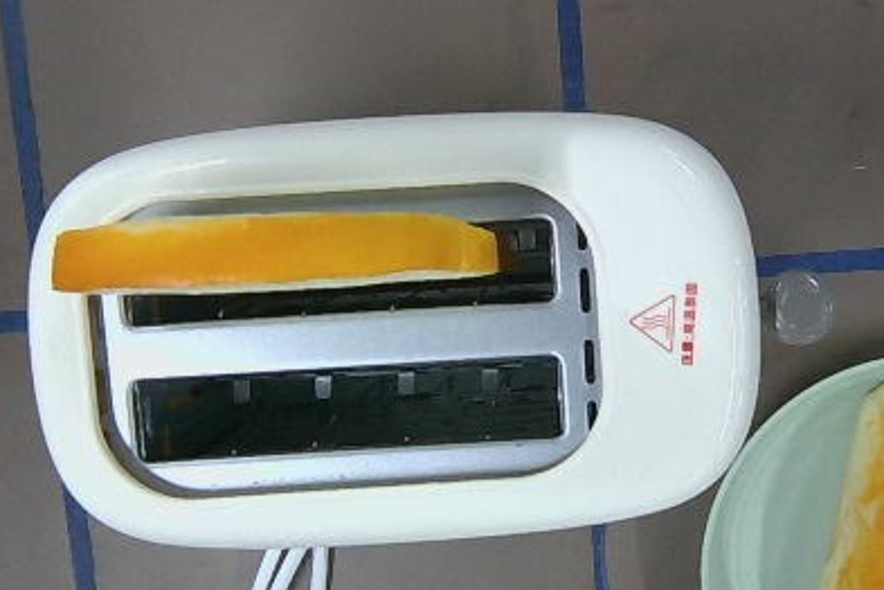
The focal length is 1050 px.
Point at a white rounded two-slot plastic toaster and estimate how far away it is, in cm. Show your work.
Pixel: (567, 390)
Edge pixels: (33, 355), (755, 304)
Size in pixels = sqrt((755 - 33)**2 + (355 - 304)**2) = 724 px
Real size ~ 21.7 cm
Depth = focal length * real size / size in pixels = 1050 * 21.7 / 724 = 31.5 cm
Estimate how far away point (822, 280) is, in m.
0.480
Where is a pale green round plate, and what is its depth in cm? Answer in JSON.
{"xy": [772, 516], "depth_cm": 49.0}
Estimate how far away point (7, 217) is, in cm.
46.9
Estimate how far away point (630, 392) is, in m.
0.315
